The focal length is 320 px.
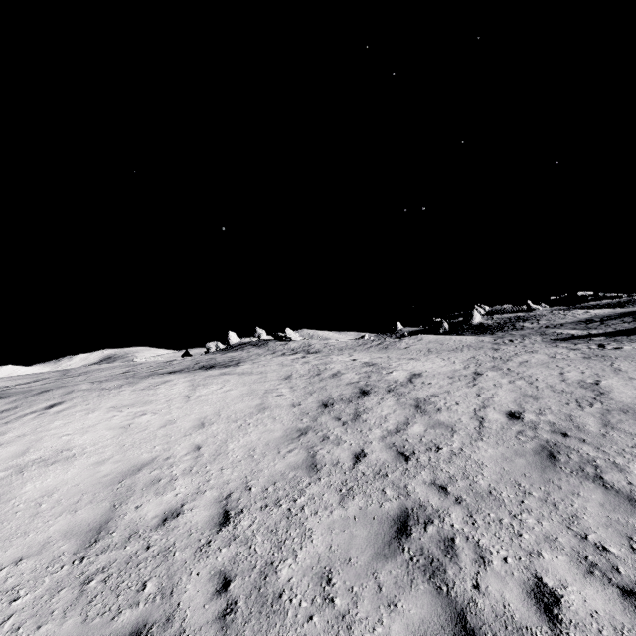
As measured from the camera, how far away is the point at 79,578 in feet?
15.2

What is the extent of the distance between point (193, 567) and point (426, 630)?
3.27 m

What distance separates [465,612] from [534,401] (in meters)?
8.43

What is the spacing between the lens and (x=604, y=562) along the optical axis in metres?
4.30

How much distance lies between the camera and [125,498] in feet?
20.8

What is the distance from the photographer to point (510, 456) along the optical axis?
713cm

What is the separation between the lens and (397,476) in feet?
21.9

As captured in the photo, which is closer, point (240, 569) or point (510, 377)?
point (240, 569)

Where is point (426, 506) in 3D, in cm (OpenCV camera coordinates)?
(195, 337, 569)

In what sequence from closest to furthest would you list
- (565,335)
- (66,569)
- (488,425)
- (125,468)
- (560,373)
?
1. (66,569)
2. (125,468)
3. (488,425)
4. (560,373)
5. (565,335)

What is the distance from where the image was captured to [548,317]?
5231 cm

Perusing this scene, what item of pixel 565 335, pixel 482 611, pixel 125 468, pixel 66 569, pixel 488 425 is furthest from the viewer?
pixel 565 335

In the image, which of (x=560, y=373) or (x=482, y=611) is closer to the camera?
(x=482, y=611)

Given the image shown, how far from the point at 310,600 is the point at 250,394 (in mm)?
8779

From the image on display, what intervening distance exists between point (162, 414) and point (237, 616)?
766 centimetres

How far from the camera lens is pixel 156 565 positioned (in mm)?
4777

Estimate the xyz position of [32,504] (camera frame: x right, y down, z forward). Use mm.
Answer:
(-5506, 3591, 6129)

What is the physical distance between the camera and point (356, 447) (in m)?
8.05

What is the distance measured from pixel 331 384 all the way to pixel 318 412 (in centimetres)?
374

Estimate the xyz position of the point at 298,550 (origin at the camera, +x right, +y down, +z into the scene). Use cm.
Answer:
(-30, 359, 491)

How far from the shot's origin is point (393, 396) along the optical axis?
12227mm

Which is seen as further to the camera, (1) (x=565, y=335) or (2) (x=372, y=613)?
(1) (x=565, y=335)

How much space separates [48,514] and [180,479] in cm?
226
